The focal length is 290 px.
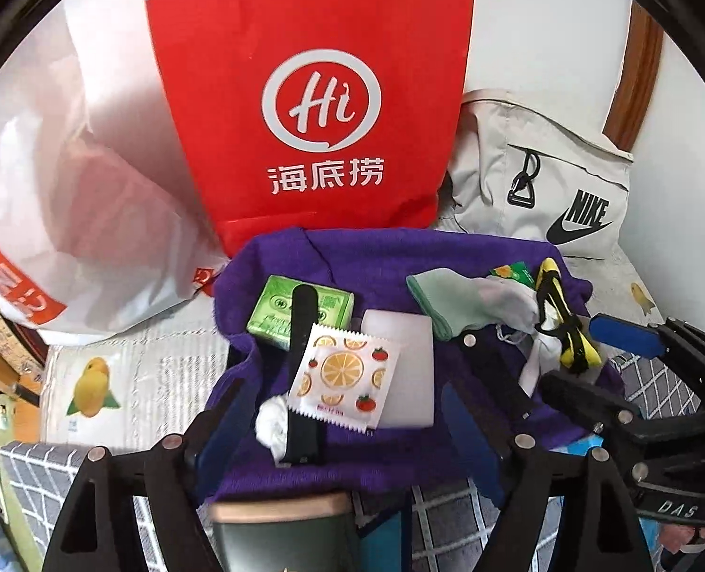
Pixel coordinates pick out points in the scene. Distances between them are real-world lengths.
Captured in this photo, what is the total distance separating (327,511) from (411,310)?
0.590 ft

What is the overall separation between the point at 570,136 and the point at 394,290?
281 mm

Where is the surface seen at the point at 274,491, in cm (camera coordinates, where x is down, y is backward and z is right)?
(10.9, -12.2, -4.2)

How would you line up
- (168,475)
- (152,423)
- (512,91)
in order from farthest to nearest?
(512,91) → (152,423) → (168,475)

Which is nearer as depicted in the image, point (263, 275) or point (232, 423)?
point (232, 423)

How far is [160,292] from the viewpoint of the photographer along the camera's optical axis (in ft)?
0.726

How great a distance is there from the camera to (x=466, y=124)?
0.263 meters

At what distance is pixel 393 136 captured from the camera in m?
0.210

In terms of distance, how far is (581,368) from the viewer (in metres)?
0.171

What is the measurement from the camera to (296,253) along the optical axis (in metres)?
0.259

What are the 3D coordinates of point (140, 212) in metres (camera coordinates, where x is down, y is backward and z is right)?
(-0.063, -0.185, -0.171)

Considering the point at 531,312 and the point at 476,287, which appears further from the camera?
the point at 476,287

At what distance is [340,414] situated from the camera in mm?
167

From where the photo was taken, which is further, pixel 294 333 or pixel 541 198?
pixel 541 198

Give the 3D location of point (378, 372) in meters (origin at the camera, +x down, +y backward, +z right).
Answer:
(0.055, -0.180, 0.017)

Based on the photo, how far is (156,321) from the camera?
242 mm

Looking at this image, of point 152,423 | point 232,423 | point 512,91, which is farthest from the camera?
point 512,91

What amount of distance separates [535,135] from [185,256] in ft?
1.237

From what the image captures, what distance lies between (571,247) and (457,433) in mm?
333

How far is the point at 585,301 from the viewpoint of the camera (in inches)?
9.35

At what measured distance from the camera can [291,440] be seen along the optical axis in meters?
0.167

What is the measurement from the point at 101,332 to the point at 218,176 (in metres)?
0.184
